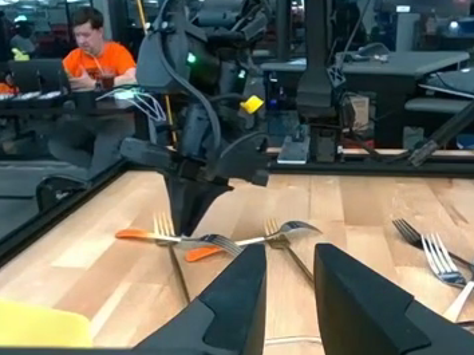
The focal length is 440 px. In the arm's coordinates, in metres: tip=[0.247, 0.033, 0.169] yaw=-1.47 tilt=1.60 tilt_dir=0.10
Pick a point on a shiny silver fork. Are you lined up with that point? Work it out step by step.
Shiny silver fork: at (275, 236)
Going straight down, the gripper lands: below the image
Offset right in the image ≈ 0.021 m
Offset up in the image ≈ 0.380 m
Image right, in the arm's axes = (cos(yaw), sin(yaw)) = (cos(-1.47), sin(-1.47)) = (0.101, -0.995)
Image up, in the arm's axes = (-sin(yaw), cos(yaw)) = (0.995, 0.101)
Move = offset right * image right + offset up * image up = 0.021 * (0.101, -0.995) + 0.380 * (0.995, 0.101) = (0.380, 0.017) m
Goal = tip + move = (0.247, 0.033) + (0.380, 0.017) = (0.627, 0.050) m
Distance to move = sqrt(0.380^2 + 0.017^2) = 0.380 m
Lined up (within 0.02 m)? 0.380 >= 0.02, so no
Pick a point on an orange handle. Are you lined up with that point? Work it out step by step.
Orange handle: at (200, 253)
Going straight down, the gripper lands: below the image
Offset right in the image ≈ -0.065 m
Offset up in the image ≈ 0.346 m
Image right, in the arm's axes = (cos(yaw), sin(yaw)) = (cos(-1.47), sin(-1.47)) = (0.101, -0.995)
Image up, in the arm's axes = (-sin(yaw), cos(yaw)) = (0.995, 0.101)
Move = offset right * image right + offset up * image up = -0.065 * (0.101, -0.995) + 0.346 * (0.995, 0.101) = (0.338, 0.100) m
Goal = tip + move = (0.247, 0.033) + (0.338, 0.100) = (0.585, 0.133) m
Distance to move = sqrt(0.338^2 + 0.100^2) = 0.352 m
Lined up (within 0.02 m)? 0.352 >= 0.02, so no
